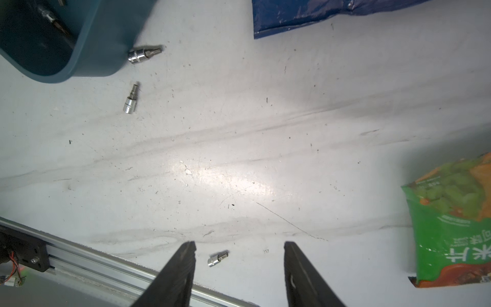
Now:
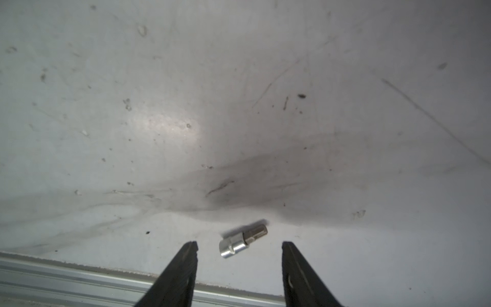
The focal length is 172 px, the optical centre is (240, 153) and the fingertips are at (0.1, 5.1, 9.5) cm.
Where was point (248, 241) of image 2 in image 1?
[219, 259]
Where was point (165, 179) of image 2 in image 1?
[188, 228]
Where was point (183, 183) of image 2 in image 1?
[194, 230]
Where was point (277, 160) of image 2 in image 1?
[228, 224]
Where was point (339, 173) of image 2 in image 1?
[252, 231]
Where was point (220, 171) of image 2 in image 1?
[208, 227]
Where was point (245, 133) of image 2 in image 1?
[216, 214]
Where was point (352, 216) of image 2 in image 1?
[263, 252]
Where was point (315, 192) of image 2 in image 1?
[245, 239]
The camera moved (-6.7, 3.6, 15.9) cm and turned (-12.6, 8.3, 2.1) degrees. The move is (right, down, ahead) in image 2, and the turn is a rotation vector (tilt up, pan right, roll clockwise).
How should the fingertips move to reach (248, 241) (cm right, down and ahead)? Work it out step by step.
Same point in image 1: (219, 259)
Lens distortion: small
Corrected for the turn = (219, 259) rotated by (12.6, -8.3, -2.1) degrees = (199, 215)
Shift in x = 199 - 248 = -49 px
Pixels from centre = 199 - 240 = -41 px
Depth = (focal length * move right - pixels from centre * move ahead) / shift = (172 * (-6.7) - (-41) * 15.9) / (-49) = (-1152.4 - (-651.9)) / (-49) = -500.5 / (-49) = 10.2 cm
Right of the camera: about 0.5 cm
Down from the camera: about 4.9 cm
Offset = (right, down, depth) - fingertips = (0.5, 4.9, 10.2) - (0.1, 5.1, 9.5) = (0.4, -0.2, 0.7) cm
If I closed now, would that point be between the fingertips? maybe
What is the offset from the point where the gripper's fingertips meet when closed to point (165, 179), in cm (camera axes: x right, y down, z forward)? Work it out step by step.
Same point in image 1: (188, 228)
Lens distortion: small, but non-square pixels can throw off triangulation
Depth by eye: about 9.5 cm
Right of the camera = (x - centre x) * depth / focal length = (165 - 240) * 9.5 / 172 = -4.1 cm
Down from the camera = (y - centre y) * depth / focal length = (179 - 153) * 9.5 / 172 = 1.4 cm
Offset = (right, down, depth) - fingertips = (-4.1, 1.4, 9.5) - (0.1, 5.1, 9.5) = (-4.2, -3.7, 0.0) cm
If I closed now, would that point be between the fingertips? no
